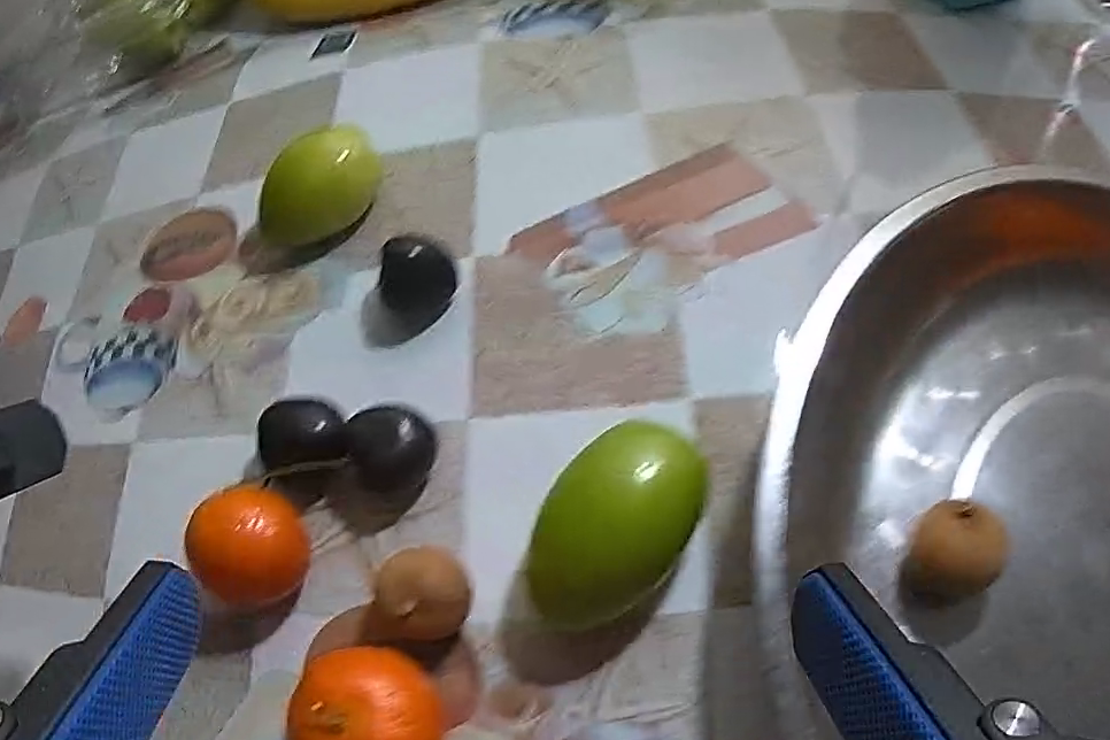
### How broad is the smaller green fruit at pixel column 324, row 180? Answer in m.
Around 0.049 meters across.

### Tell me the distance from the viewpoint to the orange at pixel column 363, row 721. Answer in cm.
Maybe 14.8 centimeters.

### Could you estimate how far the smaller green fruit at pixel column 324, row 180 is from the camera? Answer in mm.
241 millimeters or so.

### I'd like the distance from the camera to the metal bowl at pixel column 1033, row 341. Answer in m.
Around 0.177 meters.

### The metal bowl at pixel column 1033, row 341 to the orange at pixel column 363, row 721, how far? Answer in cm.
22.5 centimeters

